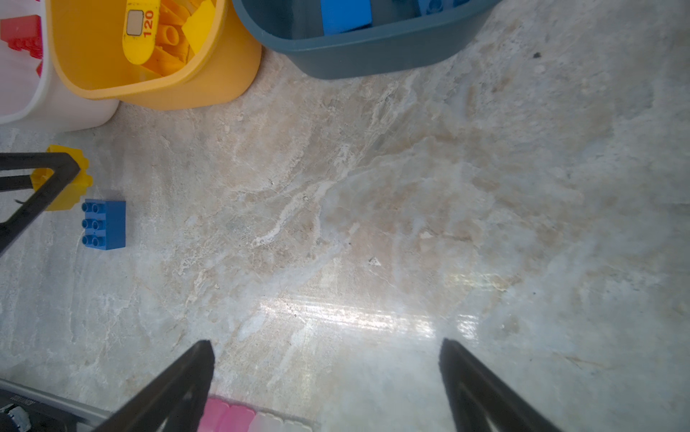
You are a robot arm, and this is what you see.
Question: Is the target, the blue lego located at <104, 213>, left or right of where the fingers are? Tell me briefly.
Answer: Easy: left.

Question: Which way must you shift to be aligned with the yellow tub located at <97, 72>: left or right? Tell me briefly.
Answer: It's left for the yellow tub.

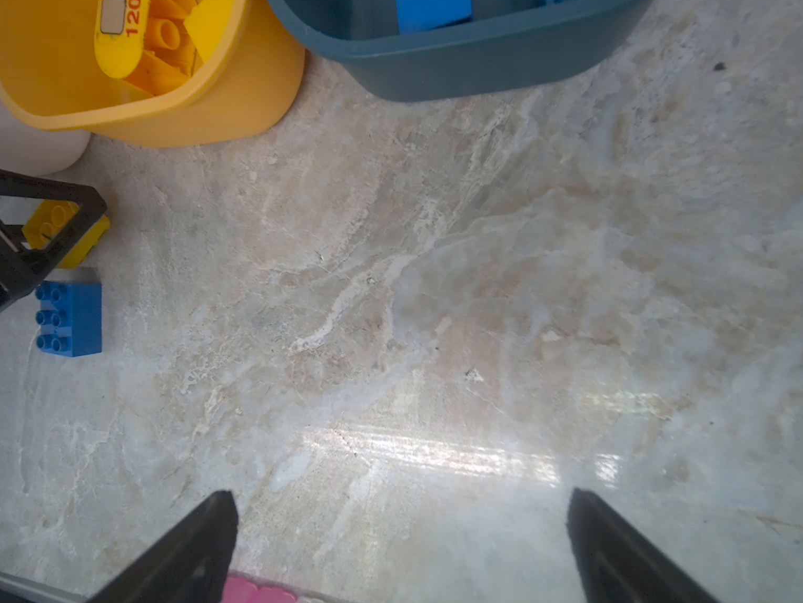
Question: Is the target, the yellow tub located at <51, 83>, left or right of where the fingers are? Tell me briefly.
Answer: Easy: left.

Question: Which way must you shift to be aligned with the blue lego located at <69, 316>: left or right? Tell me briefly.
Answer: It's left for the blue lego located at <69, 316>.

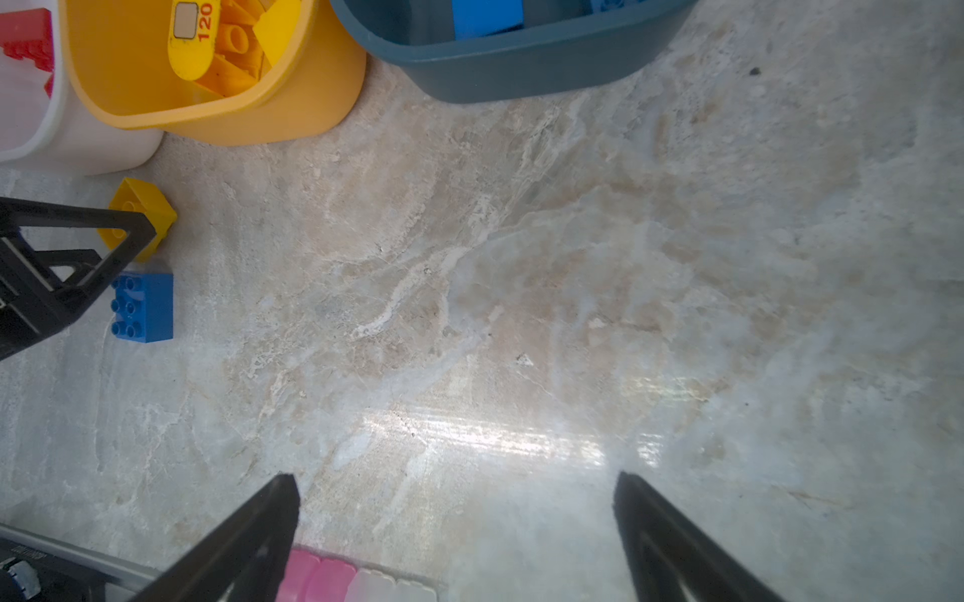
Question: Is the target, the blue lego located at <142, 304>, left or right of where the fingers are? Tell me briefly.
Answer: Easy: left.

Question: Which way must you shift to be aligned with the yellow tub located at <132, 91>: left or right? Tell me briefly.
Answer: It's left for the yellow tub.

